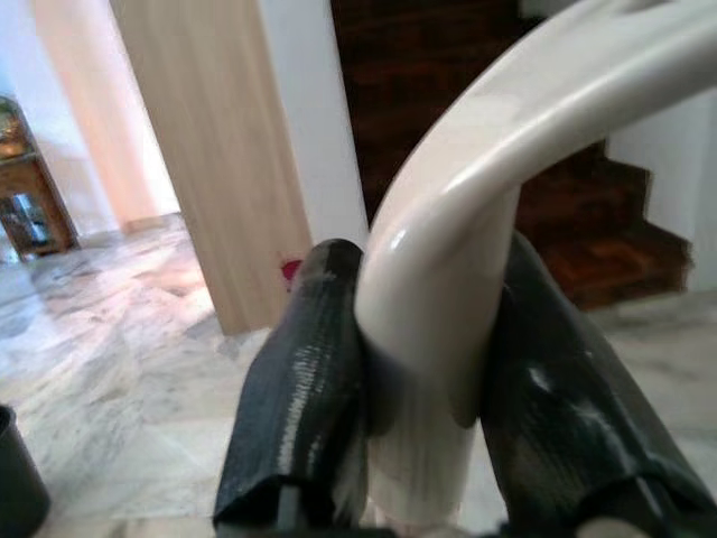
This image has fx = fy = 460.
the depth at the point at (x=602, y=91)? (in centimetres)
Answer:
7.7 cm
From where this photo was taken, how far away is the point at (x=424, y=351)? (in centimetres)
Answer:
6.4 cm
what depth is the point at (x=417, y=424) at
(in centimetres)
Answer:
7.4 cm
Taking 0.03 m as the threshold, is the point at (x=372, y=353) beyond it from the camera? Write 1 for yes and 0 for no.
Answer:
1
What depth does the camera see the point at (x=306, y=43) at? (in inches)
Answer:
35.8 in
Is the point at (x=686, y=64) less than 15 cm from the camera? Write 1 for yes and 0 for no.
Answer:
1
